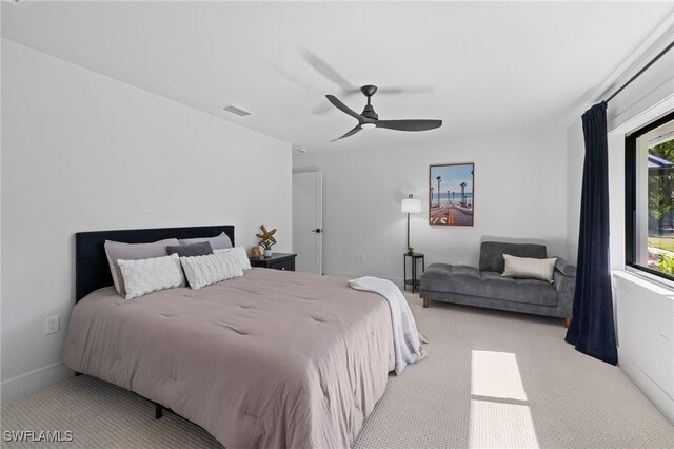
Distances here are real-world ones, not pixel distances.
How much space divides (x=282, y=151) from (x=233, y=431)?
13.6 ft

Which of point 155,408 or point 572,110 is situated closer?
point 155,408

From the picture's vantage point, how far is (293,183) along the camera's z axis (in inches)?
247

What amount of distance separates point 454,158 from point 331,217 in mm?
2427

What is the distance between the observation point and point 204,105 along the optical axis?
3.40 metres

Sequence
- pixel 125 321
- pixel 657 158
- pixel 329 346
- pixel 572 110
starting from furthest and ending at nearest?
pixel 572 110 → pixel 657 158 → pixel 125 321 → pixel 329 346

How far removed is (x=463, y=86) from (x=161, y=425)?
347cm

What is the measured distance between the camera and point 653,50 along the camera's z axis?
2172 millimetres

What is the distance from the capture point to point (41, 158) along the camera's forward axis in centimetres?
234

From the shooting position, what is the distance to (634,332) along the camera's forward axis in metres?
2.45

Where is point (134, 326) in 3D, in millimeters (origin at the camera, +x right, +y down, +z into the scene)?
(-1283, 643, 1993)

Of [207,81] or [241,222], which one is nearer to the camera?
[207,81]

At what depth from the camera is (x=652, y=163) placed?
2.64m

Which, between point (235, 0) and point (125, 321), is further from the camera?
point (125, 321)

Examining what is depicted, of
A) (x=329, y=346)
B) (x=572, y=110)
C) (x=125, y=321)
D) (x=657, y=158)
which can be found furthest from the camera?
(x=572, y=110)

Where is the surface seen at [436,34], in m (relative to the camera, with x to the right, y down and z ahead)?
(0.64, -1.22, 2.03)

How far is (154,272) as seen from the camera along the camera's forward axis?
2.58m

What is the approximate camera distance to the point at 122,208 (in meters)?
2.86

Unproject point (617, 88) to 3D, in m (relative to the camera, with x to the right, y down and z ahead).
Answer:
(2.44, -1.18, 2.74)

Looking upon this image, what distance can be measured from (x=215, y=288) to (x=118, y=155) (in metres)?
1.49

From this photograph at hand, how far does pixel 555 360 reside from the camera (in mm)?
2779

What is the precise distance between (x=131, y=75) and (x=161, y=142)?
674 mm

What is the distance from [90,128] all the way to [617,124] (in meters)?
4.52
